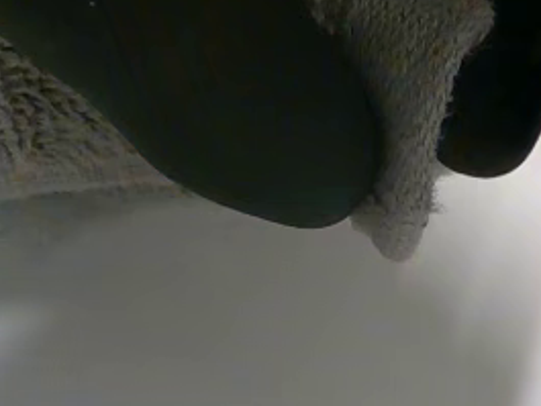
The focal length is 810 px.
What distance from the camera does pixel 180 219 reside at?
0.595ft

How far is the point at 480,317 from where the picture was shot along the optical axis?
192 millimetres

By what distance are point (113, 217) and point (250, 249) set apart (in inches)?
1.20

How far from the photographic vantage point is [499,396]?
0.174 meters

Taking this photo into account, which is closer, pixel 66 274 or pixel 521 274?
pixel 66 274

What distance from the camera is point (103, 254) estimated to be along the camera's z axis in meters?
0.165

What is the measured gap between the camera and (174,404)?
0.142 metres

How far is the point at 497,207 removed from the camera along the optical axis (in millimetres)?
236

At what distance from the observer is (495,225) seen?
22.7 cm

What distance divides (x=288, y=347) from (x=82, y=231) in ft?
0.157

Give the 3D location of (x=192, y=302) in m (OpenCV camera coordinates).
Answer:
(-0.015, 0.020, 0.163)

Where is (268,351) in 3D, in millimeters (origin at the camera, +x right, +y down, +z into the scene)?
(0, 29, 160)

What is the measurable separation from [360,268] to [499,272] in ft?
0.144

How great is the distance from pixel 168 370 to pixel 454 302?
0.255ft

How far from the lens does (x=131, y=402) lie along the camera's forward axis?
0.140 m

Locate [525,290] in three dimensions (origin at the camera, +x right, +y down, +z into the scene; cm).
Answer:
(6.8, 2.3, 20.9)

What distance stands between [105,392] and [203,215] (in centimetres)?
5.5

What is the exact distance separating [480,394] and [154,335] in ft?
0.237

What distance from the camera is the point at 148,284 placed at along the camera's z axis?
16.2 cm
